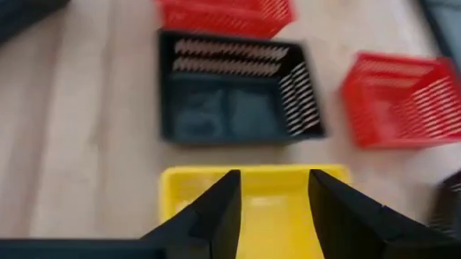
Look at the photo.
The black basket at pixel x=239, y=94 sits 8 inches from the gripper's fingertips.
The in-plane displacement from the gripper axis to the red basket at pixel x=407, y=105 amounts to 8 inches to the right and 2 inches down.
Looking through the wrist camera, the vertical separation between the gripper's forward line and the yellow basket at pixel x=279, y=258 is 6 inches down.
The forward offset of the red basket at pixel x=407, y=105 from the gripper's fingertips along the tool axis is 11 inches.
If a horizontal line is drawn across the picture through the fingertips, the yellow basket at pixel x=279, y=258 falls below it.
